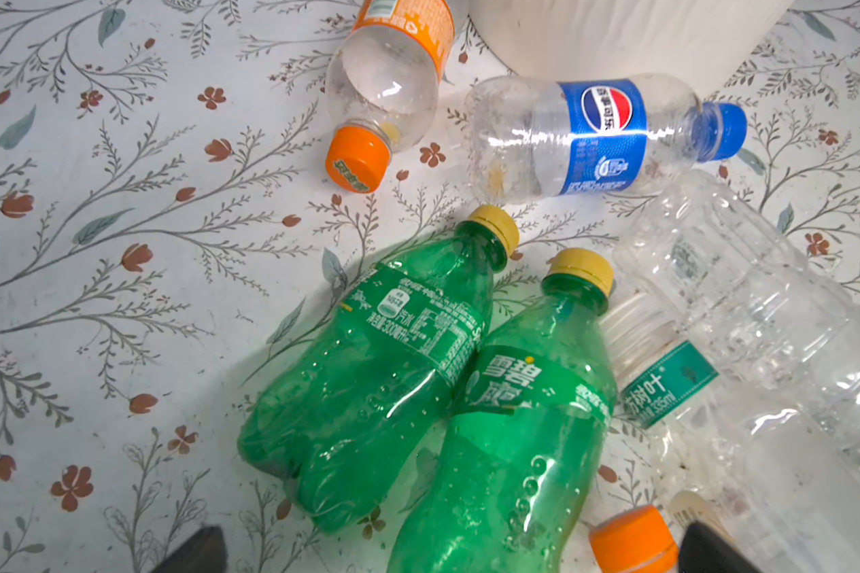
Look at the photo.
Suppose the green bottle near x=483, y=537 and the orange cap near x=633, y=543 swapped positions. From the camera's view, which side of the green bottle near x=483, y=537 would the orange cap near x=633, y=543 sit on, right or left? left
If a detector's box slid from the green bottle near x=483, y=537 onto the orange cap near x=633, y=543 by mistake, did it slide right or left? right
